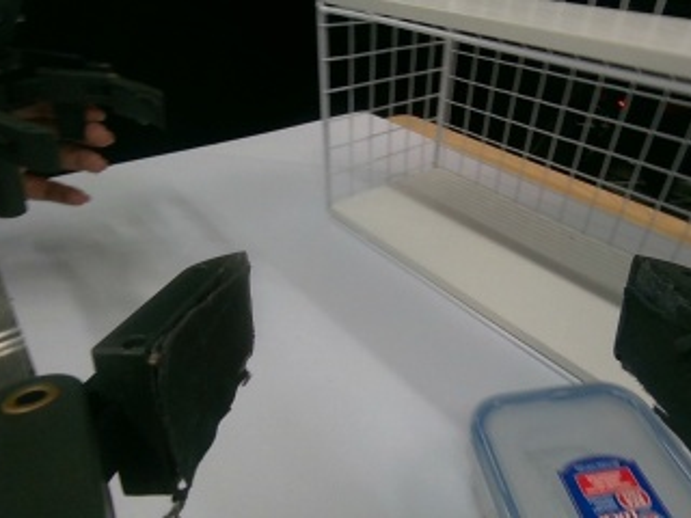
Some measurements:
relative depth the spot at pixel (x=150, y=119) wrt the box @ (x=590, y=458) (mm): 157
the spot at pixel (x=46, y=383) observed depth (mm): 65
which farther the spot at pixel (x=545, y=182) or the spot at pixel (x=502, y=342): spot at pixel (x=545, y=182)
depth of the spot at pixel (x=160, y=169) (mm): 558
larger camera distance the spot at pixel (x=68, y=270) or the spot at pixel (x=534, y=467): spot at pixel (x=68, y=270)
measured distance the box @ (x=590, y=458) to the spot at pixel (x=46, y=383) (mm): 210
